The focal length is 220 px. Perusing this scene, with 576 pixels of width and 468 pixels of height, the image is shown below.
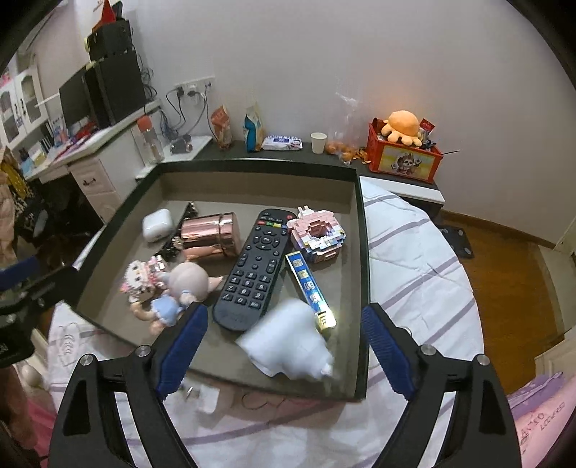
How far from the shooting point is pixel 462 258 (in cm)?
103.7

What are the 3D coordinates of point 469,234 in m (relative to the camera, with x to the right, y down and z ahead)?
(1.299, -0.083, 1.146)

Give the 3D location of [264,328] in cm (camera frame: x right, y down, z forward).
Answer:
(-1.2, 5.4, 13.9)

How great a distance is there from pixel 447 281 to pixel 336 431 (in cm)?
19.5

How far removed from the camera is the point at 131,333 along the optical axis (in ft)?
0.580

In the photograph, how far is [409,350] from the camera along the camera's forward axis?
0.230 ft

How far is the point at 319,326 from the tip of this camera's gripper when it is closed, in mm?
51

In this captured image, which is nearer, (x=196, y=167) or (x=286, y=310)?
(x=286, y=310)

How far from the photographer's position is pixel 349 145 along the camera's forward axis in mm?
930

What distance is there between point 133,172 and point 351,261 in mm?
1128

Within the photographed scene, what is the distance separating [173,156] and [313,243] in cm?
106.0

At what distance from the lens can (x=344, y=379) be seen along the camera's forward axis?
15.3cm

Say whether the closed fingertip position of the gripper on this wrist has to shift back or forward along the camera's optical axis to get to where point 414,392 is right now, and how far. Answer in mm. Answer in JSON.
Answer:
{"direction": "back", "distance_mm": 75}

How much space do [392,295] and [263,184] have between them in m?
0.200

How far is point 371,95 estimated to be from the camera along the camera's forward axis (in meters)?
0.790

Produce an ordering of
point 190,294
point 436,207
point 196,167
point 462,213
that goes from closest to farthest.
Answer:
1. point 190,294
2. point 196,167
3. point 436,207
4. point 462,213

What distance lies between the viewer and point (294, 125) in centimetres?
99.5

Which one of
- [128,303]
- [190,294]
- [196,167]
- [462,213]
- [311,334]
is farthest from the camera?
[462,213]

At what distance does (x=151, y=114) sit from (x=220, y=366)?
129.2 centimetres

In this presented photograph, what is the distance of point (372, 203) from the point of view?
0.282 m

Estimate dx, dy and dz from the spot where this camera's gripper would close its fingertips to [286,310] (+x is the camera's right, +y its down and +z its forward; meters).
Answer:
(0.001, 0.007, 0.019)

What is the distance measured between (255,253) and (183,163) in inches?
6.84

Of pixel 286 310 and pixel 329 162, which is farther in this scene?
pixel 329 162

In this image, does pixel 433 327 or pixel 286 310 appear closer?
pixel 286 310

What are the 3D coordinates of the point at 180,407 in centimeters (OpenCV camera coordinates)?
(-8.9, 13.8, 13.8)

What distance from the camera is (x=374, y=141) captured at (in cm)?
81.6

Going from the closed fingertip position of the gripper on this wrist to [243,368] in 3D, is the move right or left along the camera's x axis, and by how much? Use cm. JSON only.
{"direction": "left", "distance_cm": 3.4}
